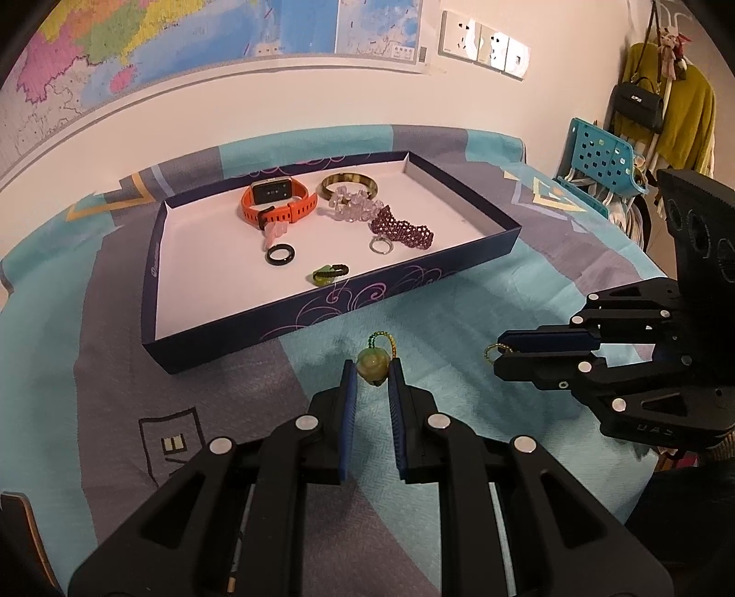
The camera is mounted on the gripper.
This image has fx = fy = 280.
depth from camera for the point at [208, 414]

about 5.0 inches

I wonder if the point at [351, 65] is further away from the camera than the point at [299, 244].

yes

Depth estimate for the point at [494, 312], please.

about 7.7 inches

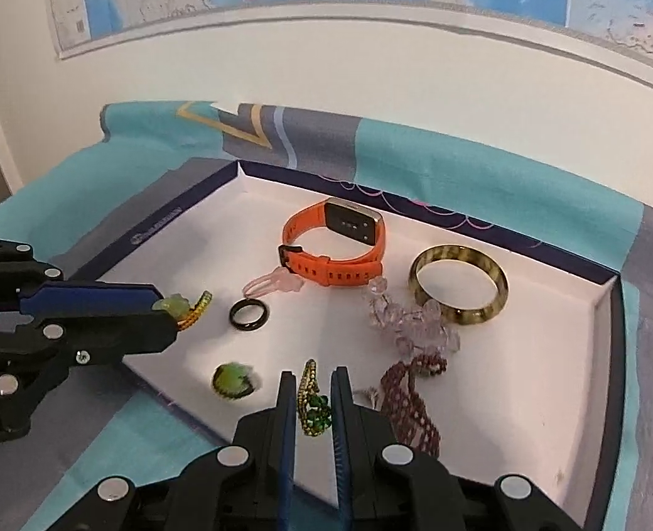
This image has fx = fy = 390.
depth from camera for the point at [55, 197]

about 14.1 inches

I wonder if the point at [449, 447] is further away from the camera than the point at [515, 29].

no

Depth estimate for the point at [542, 55], please.

about 8.8 inches

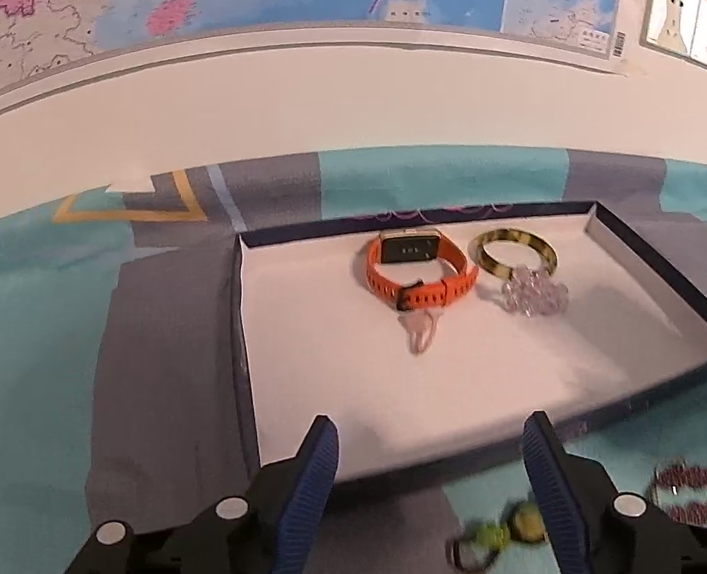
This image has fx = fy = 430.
depth from camera for the point at [116, 9]

about 9.8 inches

I wonder if the point at [431, 228] is further away from the camera than the point at [286, 429].

yes

Depth estimate for the point at [131, 276], please.

about 11.6 inches

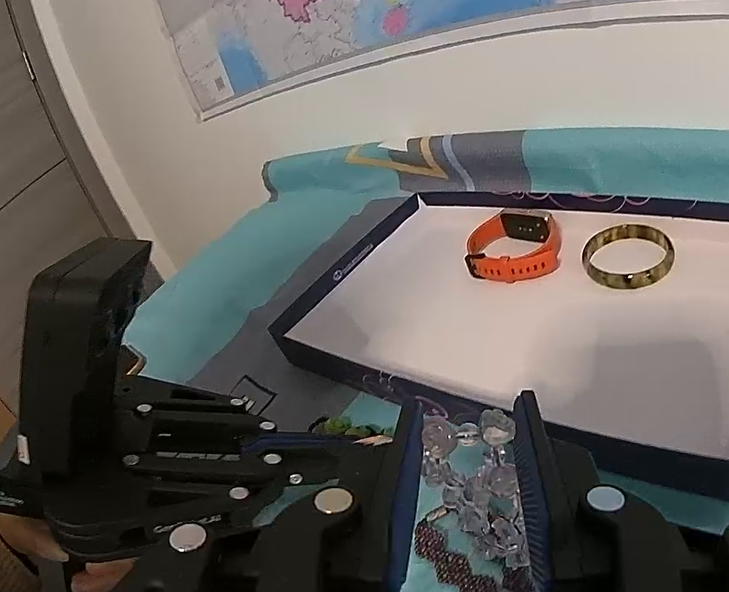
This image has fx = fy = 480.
depth from camera for the point at [206, 218]

about 42.5 inches

I wonder if the point at [539, 9] is further away from the camera than the point at [699, 106].

yes

Depth estimate for the point at [705, 140], please.

about 11.3 inches

